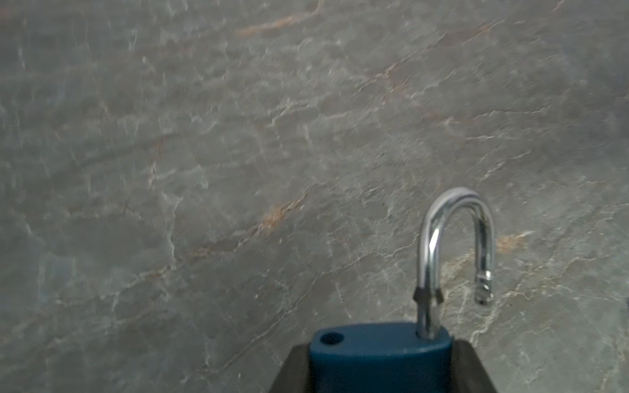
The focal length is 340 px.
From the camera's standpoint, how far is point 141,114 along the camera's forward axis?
27.8 cm

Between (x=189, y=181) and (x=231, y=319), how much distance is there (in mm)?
93

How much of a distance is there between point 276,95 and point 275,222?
0.335ft

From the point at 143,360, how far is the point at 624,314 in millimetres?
301

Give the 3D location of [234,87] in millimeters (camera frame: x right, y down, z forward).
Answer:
(-61, -84, 286)

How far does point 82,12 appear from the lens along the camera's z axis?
0.320 metres

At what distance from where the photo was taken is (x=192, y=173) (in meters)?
0.257

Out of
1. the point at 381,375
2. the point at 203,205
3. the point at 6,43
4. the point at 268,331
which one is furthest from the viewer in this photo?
the point at 6,43

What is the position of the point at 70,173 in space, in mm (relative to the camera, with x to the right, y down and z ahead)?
(-159, -16, 260)

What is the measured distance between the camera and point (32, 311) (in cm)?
22.7

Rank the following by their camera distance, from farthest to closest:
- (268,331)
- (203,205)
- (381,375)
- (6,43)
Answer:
(6,43) > (203,205) > (268,331) > (381,375)

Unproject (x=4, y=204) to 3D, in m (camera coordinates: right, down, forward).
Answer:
(-0.190, 0.003, 0.253)

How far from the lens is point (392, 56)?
0.297 metres

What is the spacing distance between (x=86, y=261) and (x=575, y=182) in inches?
13.66

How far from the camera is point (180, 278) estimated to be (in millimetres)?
229

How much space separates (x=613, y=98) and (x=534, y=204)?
0.151 metres

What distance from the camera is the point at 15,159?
0.873ft

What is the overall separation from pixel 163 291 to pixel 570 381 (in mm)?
252

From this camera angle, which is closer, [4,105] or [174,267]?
[174,267]

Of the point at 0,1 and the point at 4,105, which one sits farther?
the point at 0,1

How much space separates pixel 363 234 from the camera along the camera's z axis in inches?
9.20

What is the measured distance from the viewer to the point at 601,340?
7.84 inches
